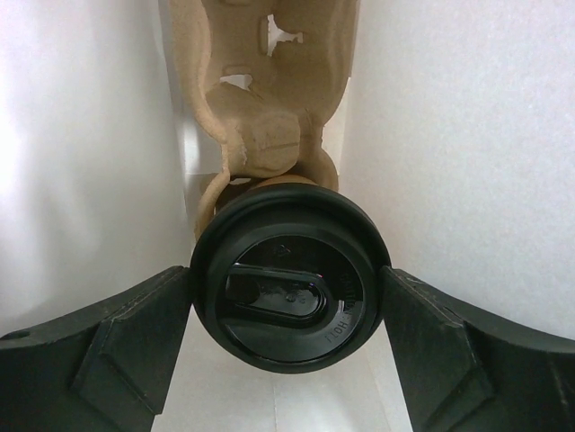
far object the point at (124, 393) vs the point at (79, 27)	point at (79, 27)
far object the takeout coffee @ (286, 270) vs the point at (39, 112)	point at (39, 112)
far object the point at (86, 412) vs the point at (101, 187)	point at (101, 187)
depth of the point at (66, 298) (centimetres)	22
camera depth of the point at (49, 191) (centimetres)	19
point-to-point distance the point at (66, 298)–the point at (86, 412) (centimetres)	17
the point at (39, 112) ↔ the point at (49, 191) distance (centimetres)	4
